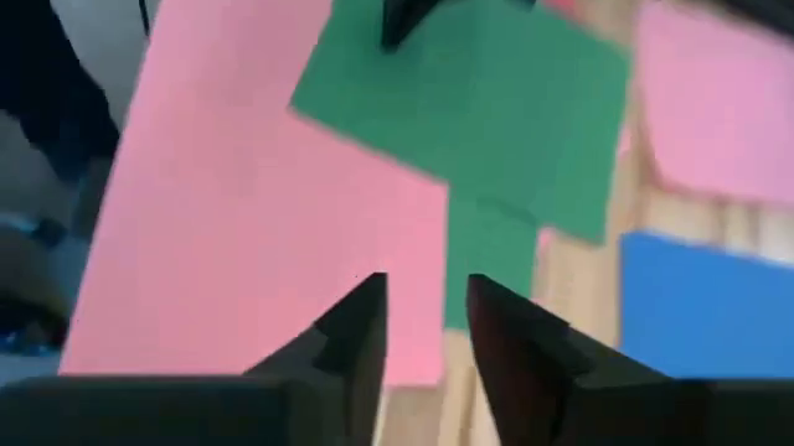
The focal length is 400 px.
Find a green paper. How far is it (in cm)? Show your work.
Position in the image: (489, 104)
Edge pixels: (328, 21), (614, 148)
Apparent size = sqrt((614 - 328)^2 + (148 - 21)^2) = 313 px
True size: about 29.4 cm
Depth = focal length * true size / apparent size = 400 * 29.4 / 313 = 37.6 cm
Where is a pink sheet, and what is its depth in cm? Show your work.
Position in the image: (257, 212)
Edge pixels: (110, 183), (446, 195)
Apparent size = sqrt((446 - 110)^2 + (195 - 183)^2) = 336 px
True size: about 23.5 cm
Depth = focal length * true size / apparent size = 400 * 23.5 / 336 = 28.0 cm
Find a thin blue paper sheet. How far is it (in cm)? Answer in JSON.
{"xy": [707, 297], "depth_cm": 39.7}
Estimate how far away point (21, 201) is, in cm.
83.5
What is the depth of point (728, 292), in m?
0.406
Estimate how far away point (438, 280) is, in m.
0.312
